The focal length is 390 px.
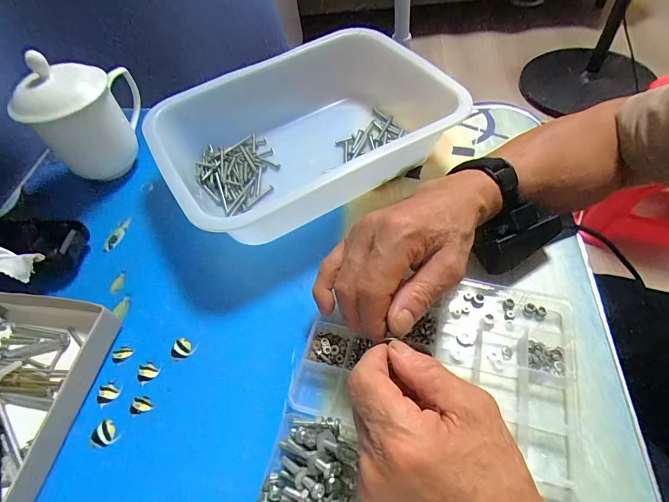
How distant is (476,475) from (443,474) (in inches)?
0.66

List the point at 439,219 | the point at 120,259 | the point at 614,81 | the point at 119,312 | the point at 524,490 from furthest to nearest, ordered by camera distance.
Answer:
the point at 614,81
the point at 120,259
the point at 119,312
the point at 439,219
the point at 524,490

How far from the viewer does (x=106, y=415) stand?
0.973 ft

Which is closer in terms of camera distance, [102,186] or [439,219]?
[439,219]

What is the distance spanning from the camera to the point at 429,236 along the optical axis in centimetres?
25.1

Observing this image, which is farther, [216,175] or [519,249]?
[216,175]

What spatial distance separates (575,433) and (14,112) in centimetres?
53.6

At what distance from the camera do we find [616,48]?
3.790 feet

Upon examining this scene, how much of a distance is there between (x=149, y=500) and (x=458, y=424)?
21.3 centimetres

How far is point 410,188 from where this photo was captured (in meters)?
0.411

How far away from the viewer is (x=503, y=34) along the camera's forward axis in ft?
4.859

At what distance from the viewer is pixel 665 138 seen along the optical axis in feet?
0.985

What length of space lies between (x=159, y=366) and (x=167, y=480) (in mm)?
85

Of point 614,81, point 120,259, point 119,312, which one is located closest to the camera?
point 119,312

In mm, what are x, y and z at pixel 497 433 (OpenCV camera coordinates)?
(81, 90, 195)

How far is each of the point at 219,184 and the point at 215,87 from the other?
112 millimetres

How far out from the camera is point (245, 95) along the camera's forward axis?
17.99 inches

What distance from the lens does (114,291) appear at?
14.23 inches

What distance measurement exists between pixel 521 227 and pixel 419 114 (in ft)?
0.712

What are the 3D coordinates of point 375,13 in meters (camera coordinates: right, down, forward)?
(0.167, -0.973, 1.609)

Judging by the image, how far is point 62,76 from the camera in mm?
386

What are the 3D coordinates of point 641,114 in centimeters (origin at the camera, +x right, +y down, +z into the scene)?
(24.9, -11.1, 31.9)
